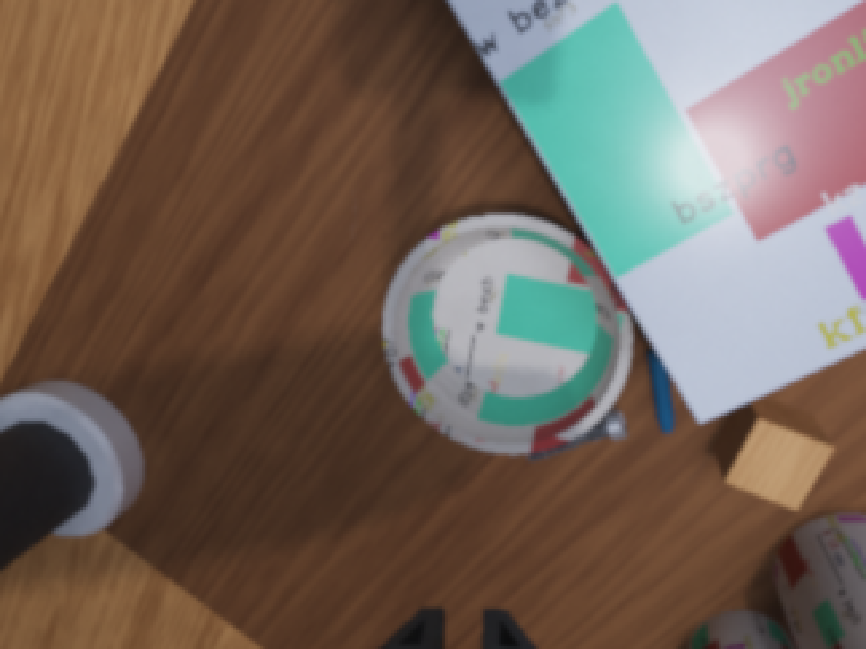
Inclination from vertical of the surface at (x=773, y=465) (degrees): 90°
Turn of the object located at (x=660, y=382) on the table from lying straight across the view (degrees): 77°
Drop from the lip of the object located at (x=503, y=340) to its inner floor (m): 0.03 m
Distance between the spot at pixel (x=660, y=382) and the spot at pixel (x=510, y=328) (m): 0.07 m
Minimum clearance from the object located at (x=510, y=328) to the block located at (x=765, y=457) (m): 0.06 m
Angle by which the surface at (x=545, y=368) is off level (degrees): 0°
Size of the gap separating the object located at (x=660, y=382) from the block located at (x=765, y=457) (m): 0.02 m
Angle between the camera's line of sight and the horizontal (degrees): 67°
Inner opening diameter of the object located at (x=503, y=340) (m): 0.10 m
